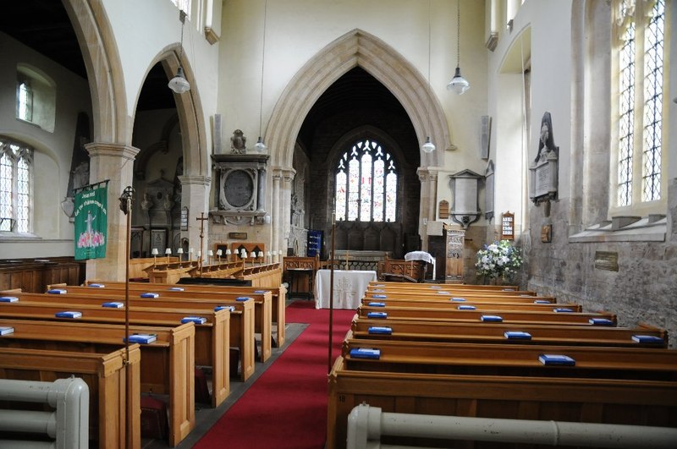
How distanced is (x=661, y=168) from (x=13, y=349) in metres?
5.81

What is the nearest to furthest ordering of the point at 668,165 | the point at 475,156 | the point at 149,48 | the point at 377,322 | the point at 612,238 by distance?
the point at 377,322 → the point at 668,165 → the point at 612,238 → the point at 149,48 → the point at 475,156

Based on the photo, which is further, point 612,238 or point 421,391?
point 612,238

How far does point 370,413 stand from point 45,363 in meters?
1.87

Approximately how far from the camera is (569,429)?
5.88ft

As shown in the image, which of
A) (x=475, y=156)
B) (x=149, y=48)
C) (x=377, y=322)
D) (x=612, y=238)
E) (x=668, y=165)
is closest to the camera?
(x=377, y=322)

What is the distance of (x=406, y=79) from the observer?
12.6 meters

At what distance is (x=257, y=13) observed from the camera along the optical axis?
511 inches

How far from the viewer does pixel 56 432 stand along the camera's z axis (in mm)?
2117

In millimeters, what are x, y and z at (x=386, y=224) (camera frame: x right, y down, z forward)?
(1947, 0, 20156)

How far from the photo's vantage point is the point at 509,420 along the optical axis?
1.84 metres

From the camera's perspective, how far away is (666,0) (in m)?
4.61

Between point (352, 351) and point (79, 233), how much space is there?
650 cm

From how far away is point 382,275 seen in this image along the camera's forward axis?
1055 centimetres

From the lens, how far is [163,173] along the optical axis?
52.0 ft

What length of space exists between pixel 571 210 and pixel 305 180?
46.7 ft

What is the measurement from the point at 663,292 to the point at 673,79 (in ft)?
6.08

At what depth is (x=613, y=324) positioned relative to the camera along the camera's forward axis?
4211 millimetres

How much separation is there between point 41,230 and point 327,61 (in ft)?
27.2

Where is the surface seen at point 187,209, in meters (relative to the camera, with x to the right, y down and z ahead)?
(-3.83, -0.39, 12.56)

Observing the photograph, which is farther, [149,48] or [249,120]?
[249,120]

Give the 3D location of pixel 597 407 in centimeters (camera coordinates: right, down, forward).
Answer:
(114, 81, 219)

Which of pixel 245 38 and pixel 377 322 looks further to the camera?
pixel 245 38
